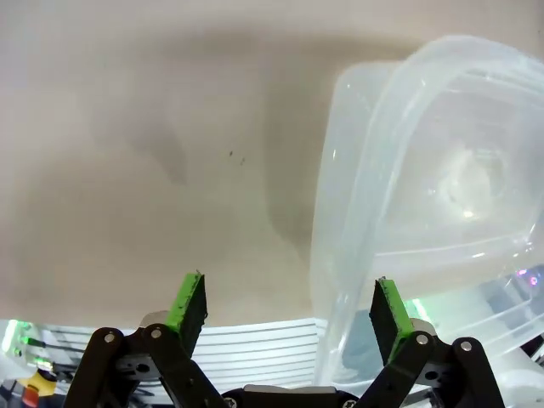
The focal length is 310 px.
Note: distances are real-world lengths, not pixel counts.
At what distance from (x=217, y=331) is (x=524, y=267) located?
46.9cm

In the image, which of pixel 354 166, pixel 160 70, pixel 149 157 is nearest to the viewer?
pixel 160 70

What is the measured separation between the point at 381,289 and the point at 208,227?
117 millimetres

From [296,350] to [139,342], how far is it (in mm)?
497

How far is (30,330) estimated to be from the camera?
38.3 centimetres

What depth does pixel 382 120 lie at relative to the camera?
0.577 ft

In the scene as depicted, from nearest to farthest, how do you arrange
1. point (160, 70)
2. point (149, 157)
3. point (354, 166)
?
point (160, 70), point (149, 157), point (354, 166)

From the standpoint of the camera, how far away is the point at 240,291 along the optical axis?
0.233m

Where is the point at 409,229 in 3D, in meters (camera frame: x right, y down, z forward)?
(0.107, 0.016, 0.225)

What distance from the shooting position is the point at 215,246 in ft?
0.679

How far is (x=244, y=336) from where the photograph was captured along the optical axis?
486mm

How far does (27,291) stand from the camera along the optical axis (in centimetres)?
20.3

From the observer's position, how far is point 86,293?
212 millimetres

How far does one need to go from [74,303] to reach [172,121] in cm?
18.2

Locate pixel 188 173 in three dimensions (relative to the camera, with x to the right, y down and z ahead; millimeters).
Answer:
(-50, -20, 177)

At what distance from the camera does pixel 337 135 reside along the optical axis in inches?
7.01

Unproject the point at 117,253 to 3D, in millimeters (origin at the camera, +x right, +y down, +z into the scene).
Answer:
(-109, 32, 197)

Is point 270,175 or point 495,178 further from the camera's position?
point 495,178

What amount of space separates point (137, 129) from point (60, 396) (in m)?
0.742

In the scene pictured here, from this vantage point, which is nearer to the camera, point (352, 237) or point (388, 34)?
point (388, 34)

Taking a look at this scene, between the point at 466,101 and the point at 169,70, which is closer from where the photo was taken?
the point at 169,70

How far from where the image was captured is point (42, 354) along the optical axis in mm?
387

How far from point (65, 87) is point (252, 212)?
0.139 m
